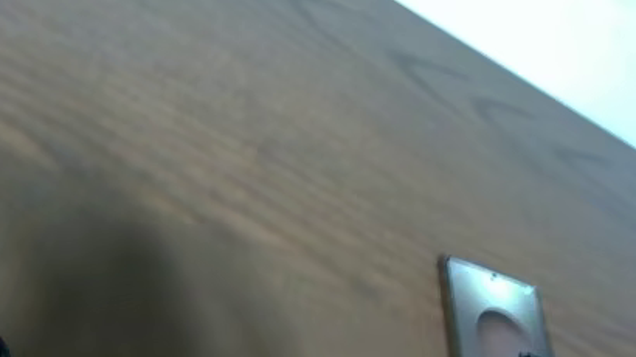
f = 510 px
Comparing how far the point at <436, 190> and the point at <604, 152> are from the camera, the nearer is the point at <436, 190>.
Comparing how far the point at <177, 86> and the point at <157, 329> are from the camera, the nearer is the point at <157, 329>.
Comparing how far the point at <357, 38> and the point at <190, 317> are from the camera, the nearer is the point at <190, 317>.
From the viewpoint of this photo, the point at <539, 48> is 55.2 cm away.
The actual distance between the point at <604, 152> and the point at <539, 48> is close to 14.1 cm.
In the real scene, the point at <357, 38> and the point at <157, 329> are separated by 31.5 cm, point to point.
